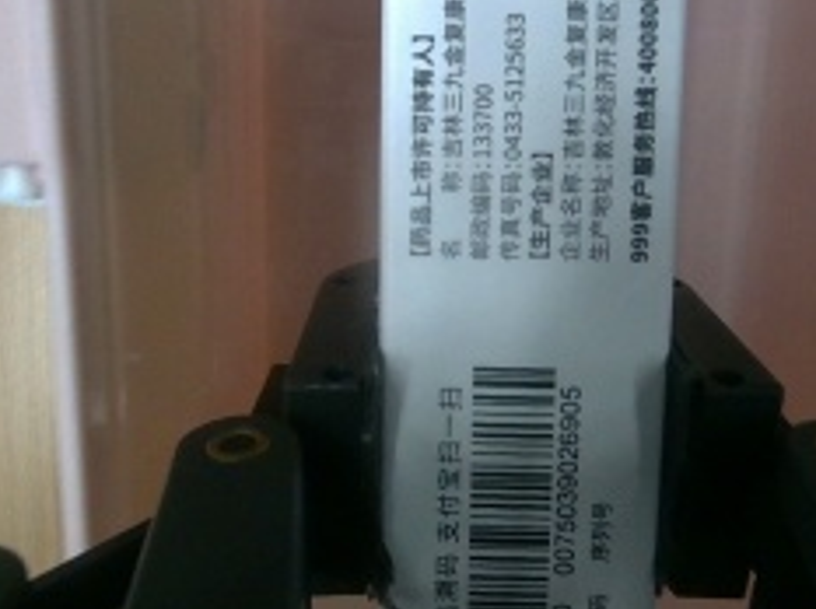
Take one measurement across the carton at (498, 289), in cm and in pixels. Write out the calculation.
Real size ≈ 3.2 cm
Edges: (381, 288), (672, 292)
Size in pixels = √((672 - 381)² + (292 - 288)²) = 291 px
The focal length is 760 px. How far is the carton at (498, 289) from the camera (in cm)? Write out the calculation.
Depth = focal length × real size / size in pixels = 760 × 3.2 / 291 = 8.4 cm
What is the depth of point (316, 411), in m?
0.080
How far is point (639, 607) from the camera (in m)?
0.087
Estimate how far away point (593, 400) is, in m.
0.085
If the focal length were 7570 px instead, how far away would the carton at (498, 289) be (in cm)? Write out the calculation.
Depth = focal length × real size / size in pixels = 7570 × 3.2 / 291 = 83.2 cm
